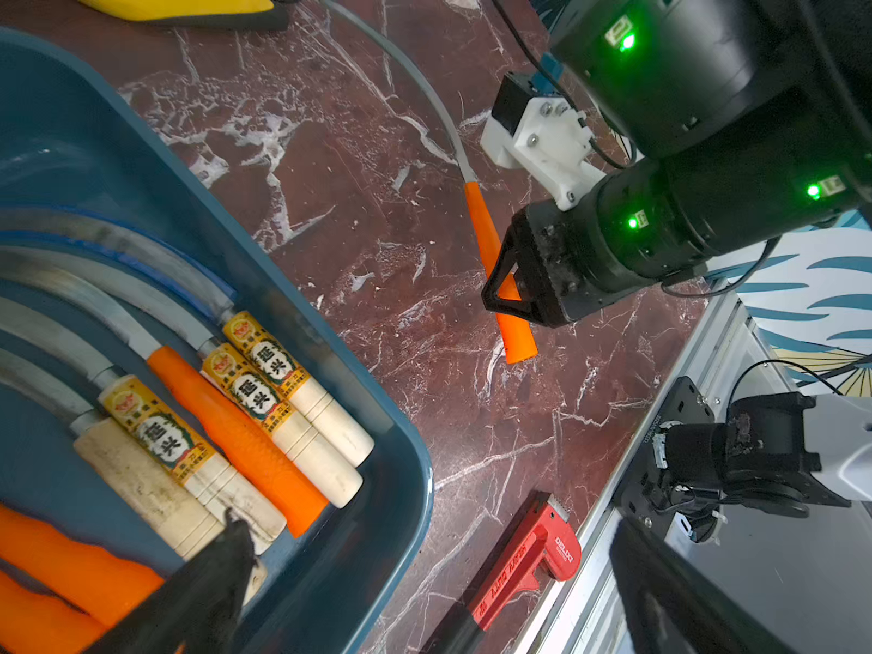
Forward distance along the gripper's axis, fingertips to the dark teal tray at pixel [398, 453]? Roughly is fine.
around 12 centimetres
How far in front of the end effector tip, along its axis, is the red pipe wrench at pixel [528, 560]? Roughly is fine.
around 13 centimetres
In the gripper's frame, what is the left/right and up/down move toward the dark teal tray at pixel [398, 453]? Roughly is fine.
2 centimetres left, 10 centimetres down
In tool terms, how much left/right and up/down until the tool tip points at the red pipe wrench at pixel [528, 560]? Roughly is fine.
8 centimetres right, 21 centimetres down
